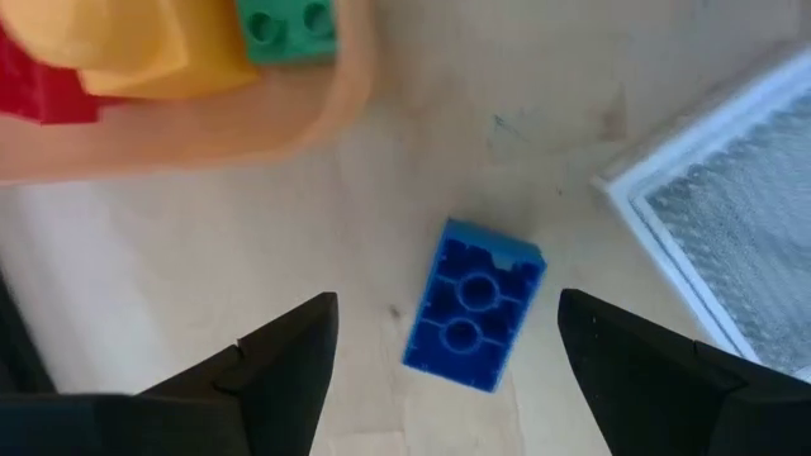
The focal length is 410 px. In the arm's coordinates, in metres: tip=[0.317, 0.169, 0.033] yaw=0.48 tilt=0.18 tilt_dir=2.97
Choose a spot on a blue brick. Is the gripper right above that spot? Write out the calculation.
Blue brick: at (473, 303)
Going straight down, the gripper lands at: (450, 277)
Gap right in the picture ~ 0.007 m
Gap up in the picture ~ -0.007 m
Picture right, in the arm's axes = (cos(yaw), sin(yaw)) = (cos(0.48), sin(0.48)) = (0.887, 0.462)
Picture up, in the arm's axes = (-sin(yaw), cos(yaw)) = (-0.462, 0.887)
Move = gap right * picture right + gap up * picture up = 0.007 * (0.887, 0.462) + (-0.007) * (-0.462, 0.887) = (0.009, -0.003) m
Target = tip + move = (0.317, 0.169) + (0.009, -0.003) = (0.326, 0.166) m
Length of the move = sqrt(0.009**2 + (-0.003)**2) = 0.009 m
Lined up (within 0.02 m)? 0.009 < 0.02, so yes
